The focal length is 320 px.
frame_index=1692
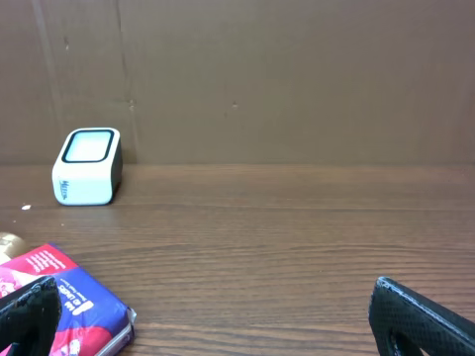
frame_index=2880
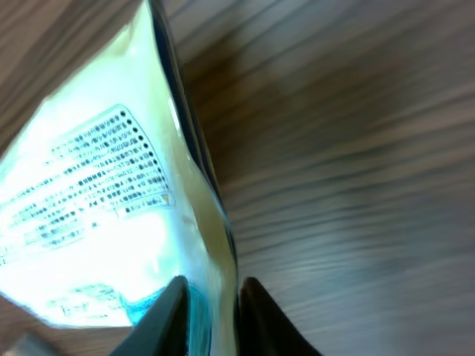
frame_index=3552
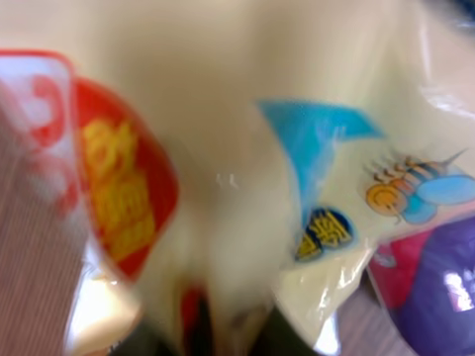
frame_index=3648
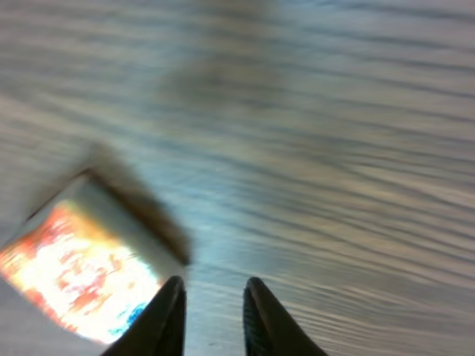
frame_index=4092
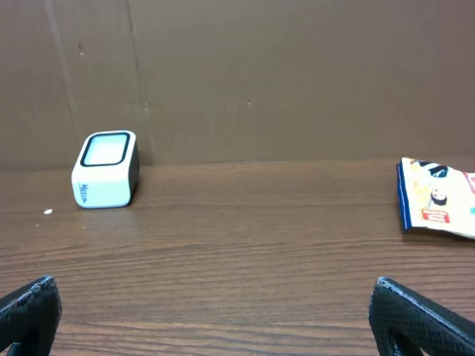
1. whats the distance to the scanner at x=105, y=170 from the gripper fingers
43.5 cm
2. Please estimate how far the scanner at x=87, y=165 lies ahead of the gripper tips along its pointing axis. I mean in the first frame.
38.0 cm
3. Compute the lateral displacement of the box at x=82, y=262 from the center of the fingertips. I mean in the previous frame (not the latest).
5.6 cm left
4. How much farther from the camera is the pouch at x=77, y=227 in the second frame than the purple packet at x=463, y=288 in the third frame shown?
2.7 cm
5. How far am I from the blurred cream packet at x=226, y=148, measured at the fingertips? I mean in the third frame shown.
11.9 cm
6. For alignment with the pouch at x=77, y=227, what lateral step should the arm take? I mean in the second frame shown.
6.7 cm left
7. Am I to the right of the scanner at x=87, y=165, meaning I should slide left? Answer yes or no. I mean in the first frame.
yes
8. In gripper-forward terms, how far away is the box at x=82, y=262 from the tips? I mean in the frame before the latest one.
3.8 cm
